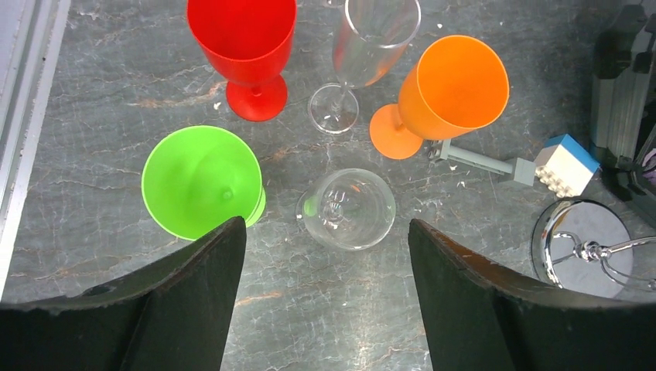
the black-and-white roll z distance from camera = not in this picture
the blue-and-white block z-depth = 44.3 cm
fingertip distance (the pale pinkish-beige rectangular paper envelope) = not found
